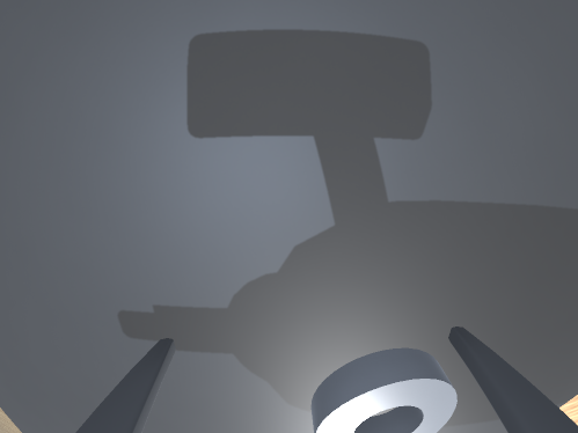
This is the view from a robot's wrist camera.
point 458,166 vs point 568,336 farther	point 568,336
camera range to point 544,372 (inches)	5.2
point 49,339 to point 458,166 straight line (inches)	7.7
